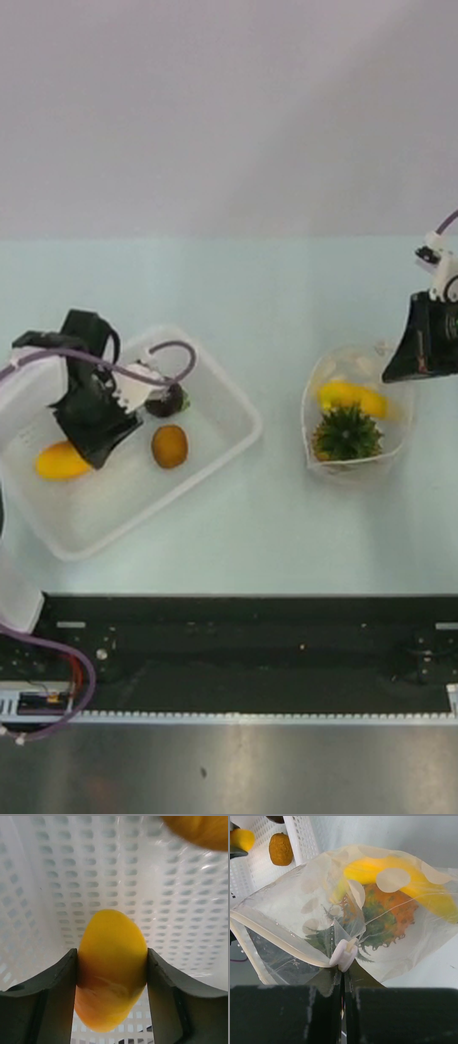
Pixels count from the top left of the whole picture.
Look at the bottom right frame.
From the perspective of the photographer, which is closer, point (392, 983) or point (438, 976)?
point (438, 976)

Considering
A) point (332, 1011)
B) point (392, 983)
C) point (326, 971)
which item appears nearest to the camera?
point (332, 1011)

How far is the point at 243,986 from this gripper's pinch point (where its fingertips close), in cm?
11.6

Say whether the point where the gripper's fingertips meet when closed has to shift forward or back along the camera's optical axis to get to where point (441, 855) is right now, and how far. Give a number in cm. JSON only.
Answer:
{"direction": "forward", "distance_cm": 13.1}

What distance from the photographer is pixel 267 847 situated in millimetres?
475

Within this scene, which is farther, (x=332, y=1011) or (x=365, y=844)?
(x=365, y=844)

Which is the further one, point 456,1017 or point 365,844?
point 365,844

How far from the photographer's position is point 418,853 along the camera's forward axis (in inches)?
11.68

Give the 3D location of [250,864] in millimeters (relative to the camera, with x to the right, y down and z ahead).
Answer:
(-269, -190, 534)

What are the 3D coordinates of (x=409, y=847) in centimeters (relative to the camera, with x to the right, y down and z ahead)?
(10.6, -13.4, 30.2)

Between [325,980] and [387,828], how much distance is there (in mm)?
309

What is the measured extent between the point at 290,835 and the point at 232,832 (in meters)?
0.140

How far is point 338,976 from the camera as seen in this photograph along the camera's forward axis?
0.091 meters

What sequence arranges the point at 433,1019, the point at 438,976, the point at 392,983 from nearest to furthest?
the point at 433,1019
the point at 438,976
the point at 392,983

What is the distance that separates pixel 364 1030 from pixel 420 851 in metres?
0.322

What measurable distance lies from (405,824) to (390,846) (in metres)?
0.039

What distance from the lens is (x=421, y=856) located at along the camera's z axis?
29.6 centimetres

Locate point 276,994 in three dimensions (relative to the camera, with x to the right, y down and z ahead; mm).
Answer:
(-12, 12, 34)

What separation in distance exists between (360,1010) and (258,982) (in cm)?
78.3

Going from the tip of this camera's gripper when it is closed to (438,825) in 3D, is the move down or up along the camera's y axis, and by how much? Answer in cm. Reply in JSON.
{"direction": "up", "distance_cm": 17.0}

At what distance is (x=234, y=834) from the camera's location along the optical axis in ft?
1.155

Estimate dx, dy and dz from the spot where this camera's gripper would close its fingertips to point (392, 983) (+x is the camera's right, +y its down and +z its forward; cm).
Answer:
(10.4, 9.7, 24.4)

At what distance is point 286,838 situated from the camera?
1.297 feet

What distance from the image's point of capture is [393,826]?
1.004 ft

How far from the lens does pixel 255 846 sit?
1.635 feet

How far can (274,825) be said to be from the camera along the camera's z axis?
43.9 cm

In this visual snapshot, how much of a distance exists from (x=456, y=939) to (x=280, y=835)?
1.304ft
